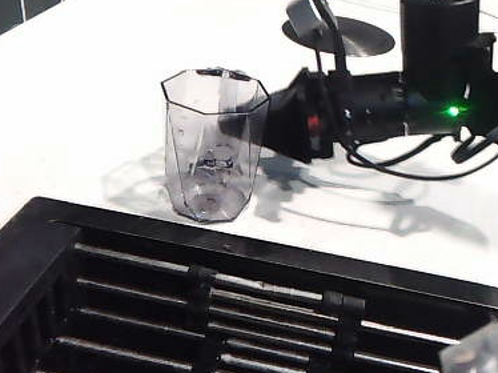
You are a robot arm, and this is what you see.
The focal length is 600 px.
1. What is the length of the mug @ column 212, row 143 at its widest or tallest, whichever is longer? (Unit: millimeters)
121mm
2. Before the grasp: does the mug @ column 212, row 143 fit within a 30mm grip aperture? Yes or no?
no
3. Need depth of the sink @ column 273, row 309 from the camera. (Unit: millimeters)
437mm
